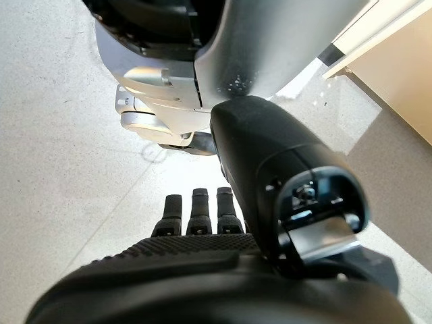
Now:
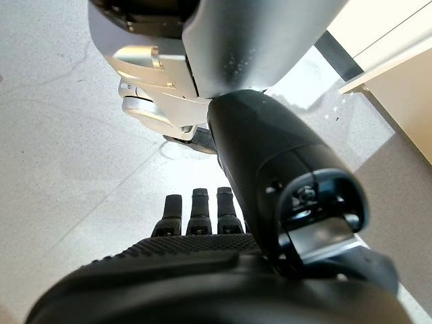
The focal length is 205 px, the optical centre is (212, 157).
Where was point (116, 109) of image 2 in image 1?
[107, 124]
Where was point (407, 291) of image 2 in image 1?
[415, 259]
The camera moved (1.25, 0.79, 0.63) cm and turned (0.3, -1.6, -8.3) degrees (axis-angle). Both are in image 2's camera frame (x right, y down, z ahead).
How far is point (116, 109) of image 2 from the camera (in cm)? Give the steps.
In image 1: (107, 124)
Lens distortion: small
With the camera's turn undone = (107, 124) rotated by (-0.3, 1.6, 8.3) degrees = (120, 111)
Disparity in x = 120 - 116 = 4 px, too small to triangulate
Depth ~ 72.6 cm
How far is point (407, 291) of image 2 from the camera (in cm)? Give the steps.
In image 1: (415, 259)
Lens distortion: small
With the camera's turn undone = (415, 259) rotated by (-0.3, 1.6, 8.3) degrees = (410, 293)
Disparity in x = 410 - 407 = 3 px, too small to triangulate
Depth ~ 78.6 cm
